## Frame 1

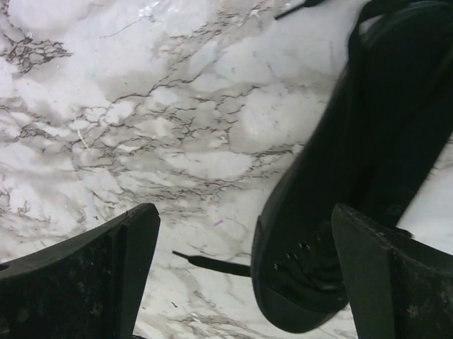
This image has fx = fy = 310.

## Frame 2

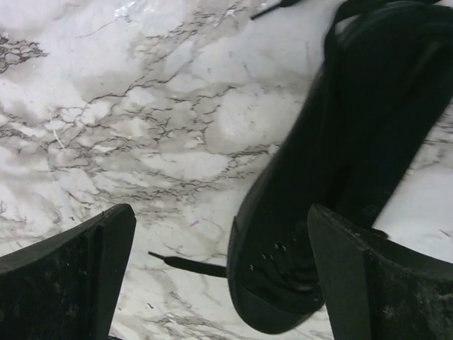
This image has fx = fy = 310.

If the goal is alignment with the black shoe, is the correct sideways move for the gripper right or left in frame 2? Right
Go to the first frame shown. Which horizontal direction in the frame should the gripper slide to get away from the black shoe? Left
